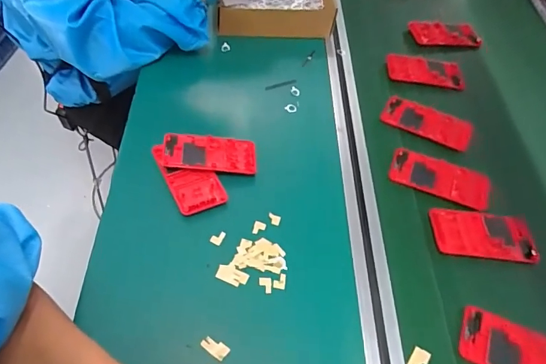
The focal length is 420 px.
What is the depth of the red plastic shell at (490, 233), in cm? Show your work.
Opposite edges: (432, 230), (535, 242)
True span ≈ 12.6 cm
Apparent span = √((535 − 432)² + (242 − 230)²) = 104 px
Depth = focal length × true span ÷ apparent span = 420 × 12.6 ÷ 104 = 50.9 cm
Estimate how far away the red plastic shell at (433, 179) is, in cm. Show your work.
Opposite edges: (390, 162), (489, 196)
True span ≈ 13.8 cm
Apparent span = √((489 − 390)² + (196 − 162)²) = 105 px
Depth = focal length × true span ÷ apparent span = 420 × 13.8 ÷ 105 = 55.2 cm
